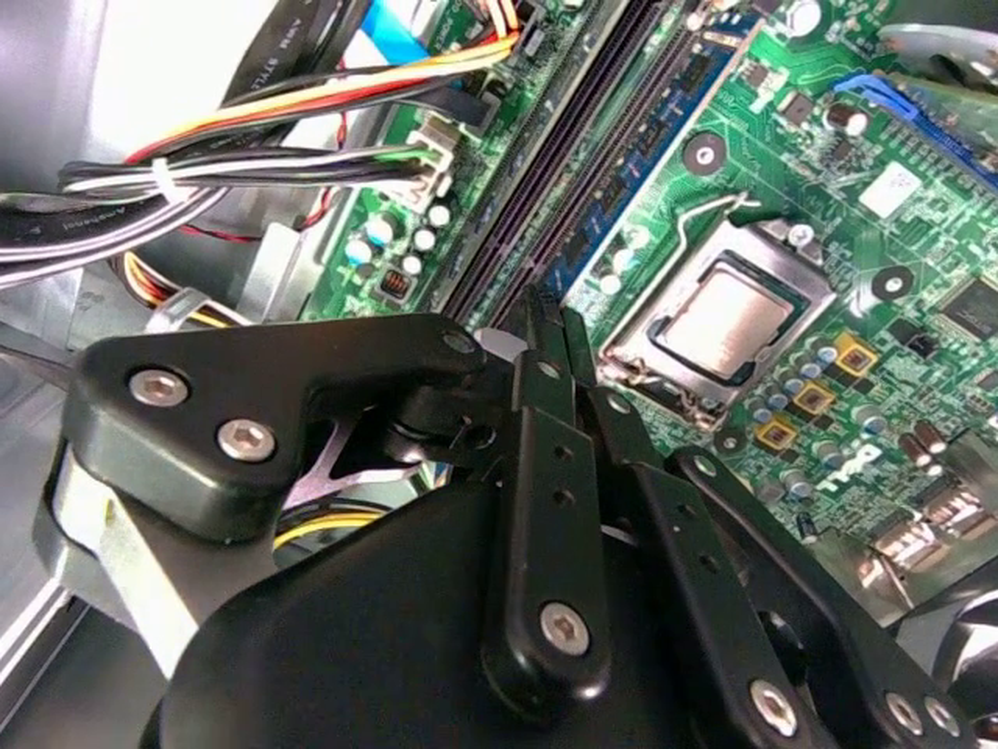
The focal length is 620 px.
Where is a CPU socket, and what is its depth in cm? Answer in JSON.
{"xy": [722, 315], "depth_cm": 19.4}
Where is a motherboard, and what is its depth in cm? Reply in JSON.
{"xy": [750, 183], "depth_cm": 17.7}
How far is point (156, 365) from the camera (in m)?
0.078
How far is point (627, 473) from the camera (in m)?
0.104
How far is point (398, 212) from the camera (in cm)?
18.3
